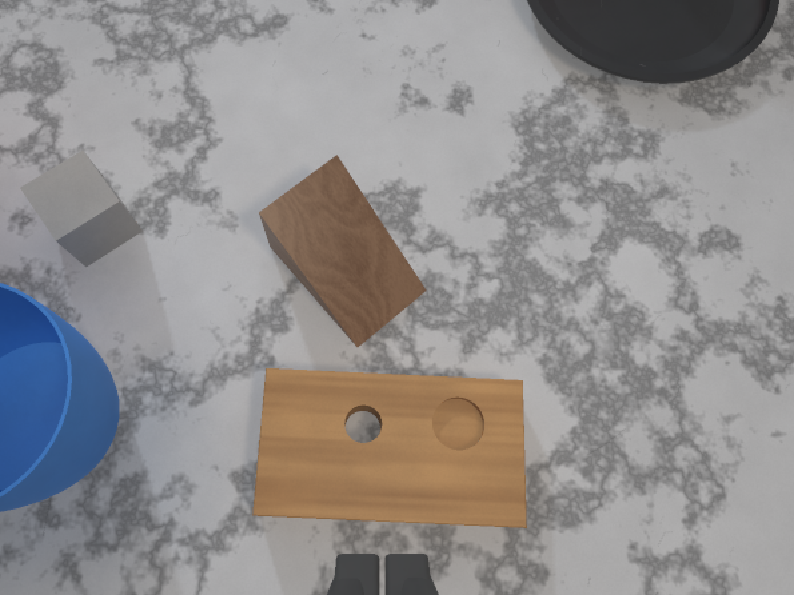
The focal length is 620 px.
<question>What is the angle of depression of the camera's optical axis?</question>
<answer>71 deg</answer>
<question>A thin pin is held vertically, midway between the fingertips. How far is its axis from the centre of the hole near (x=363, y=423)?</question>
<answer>4 cm</answer>
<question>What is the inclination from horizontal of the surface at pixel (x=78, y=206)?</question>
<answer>0 deg</answer>
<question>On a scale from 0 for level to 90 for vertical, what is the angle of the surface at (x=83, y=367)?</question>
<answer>89 deg</answer>
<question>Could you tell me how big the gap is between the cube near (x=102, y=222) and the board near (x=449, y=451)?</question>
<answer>9 cm</answer>
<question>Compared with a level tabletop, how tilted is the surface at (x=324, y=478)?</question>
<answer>0 deg</answer>
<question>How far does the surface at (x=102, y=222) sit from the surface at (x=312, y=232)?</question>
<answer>9 cm</answer>
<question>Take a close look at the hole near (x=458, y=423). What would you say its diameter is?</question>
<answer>2 cm</answer>
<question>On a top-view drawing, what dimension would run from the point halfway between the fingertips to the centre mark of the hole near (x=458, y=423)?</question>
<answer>6 cm</answer>
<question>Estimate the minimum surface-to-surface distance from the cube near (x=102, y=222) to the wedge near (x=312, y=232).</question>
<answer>6 cm</answer>
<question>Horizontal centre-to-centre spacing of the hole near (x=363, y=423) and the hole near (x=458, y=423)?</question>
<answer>4 cm</answer>
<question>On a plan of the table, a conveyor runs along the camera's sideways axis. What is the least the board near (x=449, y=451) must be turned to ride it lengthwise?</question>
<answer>2 deg</answer>
